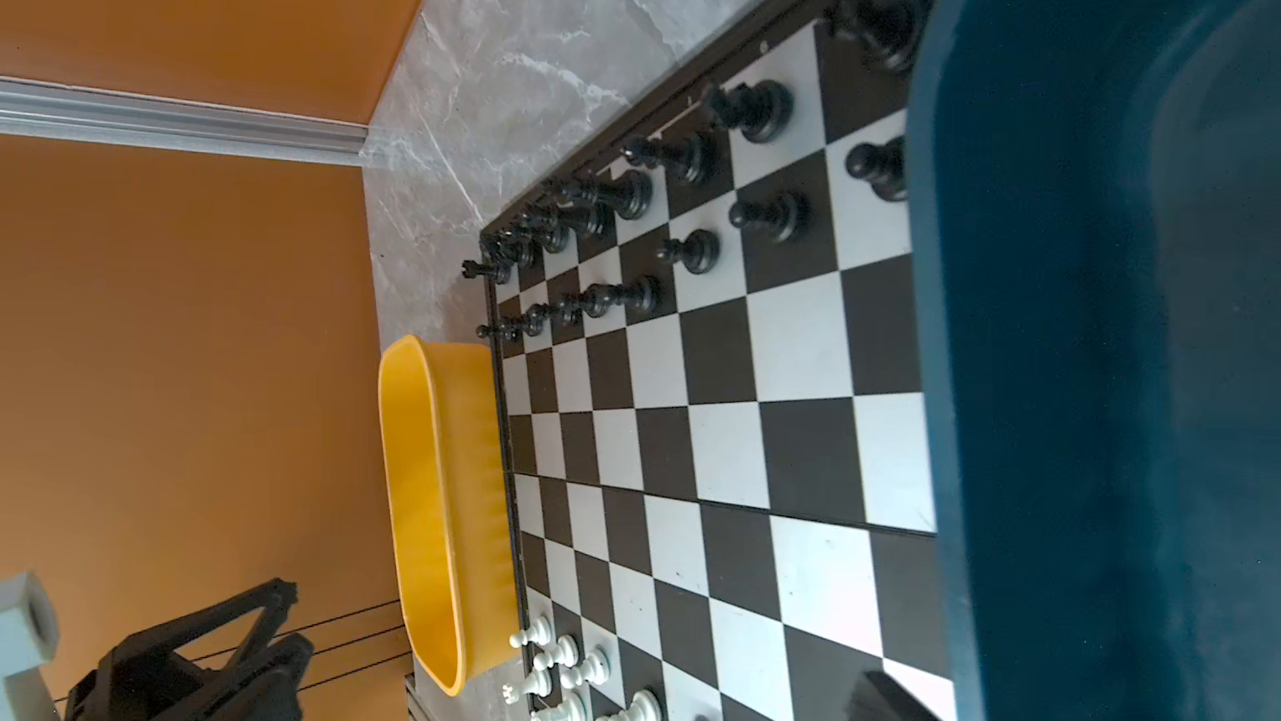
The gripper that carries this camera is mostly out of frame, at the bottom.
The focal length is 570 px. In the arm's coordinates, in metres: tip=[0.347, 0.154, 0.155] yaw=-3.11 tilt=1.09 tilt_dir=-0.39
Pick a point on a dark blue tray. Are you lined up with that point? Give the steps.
Dark blue tray: pixel (1179, 328)
Spot straight below the gripper: (932, 554)
Error right in the picture ~ 0.039 m
Error up in the picture ~ 0.058 m
Picture right, in the arm's axes = (cos(yaw), sin(yaw)) = (cos(-3.11), sin(-3.11)) = (-1.000, -0.032)
Picture up, in the arm's axes = (-sin(yaw), cos(yaw)) = (0.032, -1.000)
Move = error right * picture right + error up * picture up = 0.039 * (-1.000, -0.032) + 0.058 * (0.032, -1.000) = (-0.037, -0.059) m
Target = tip + move = (0.347, 0.154) + (-0.037, -0.059) = (0.310, 0.095) m
Distance to move = sqrt((-0.037)**2 + (-0.059)**2) = 0.070 m
Lined up (within 0.02 m)? 0.070 >= 0.02, so no
